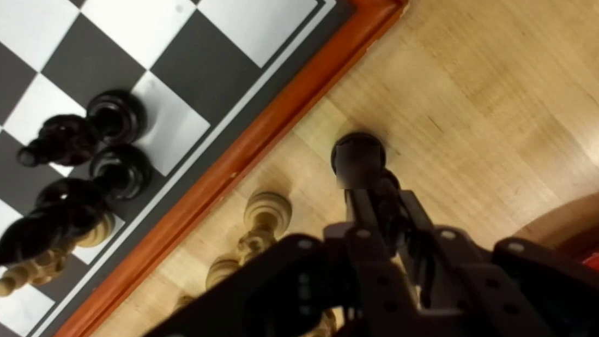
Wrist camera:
<question>Hey, which is nearer the camera, the spot at x=240, y=36 or the spot at x=235, y=328?
(1) the spot at x=240, y=36
(2) the spot at x=235, y=328</question>
<answer>(2) the spot at x=235, y=328</answer>
<question>What distance is the spot at x=532, y=324 from the camera at?
(1) 2 cm
(2) 4 cm
(3) 8 cm</question>
<answer>(3) 8 cm</answer>
<question>Going by depth from the camera, is the spot at x=108, y=271 the nearer one relative to the spot at x=421, y=7?
(1) Yes
(2) No</question>
<answer>(2) No</answer>
<question>What's the 3D distance the spot at x=532, y=324 to the spot at x=240, y=36?
(1) 6 cm
(2) 16 cm
(3) 10 cm</question>
<answer>(2) 16 cm</answer>
<question>Give me the range from the camera to the spot at x=576, y=172.
(1) 47 cm
(2) 10 cm
(3) 22 cm</question>
<answer>(3) 22 cm</answer>
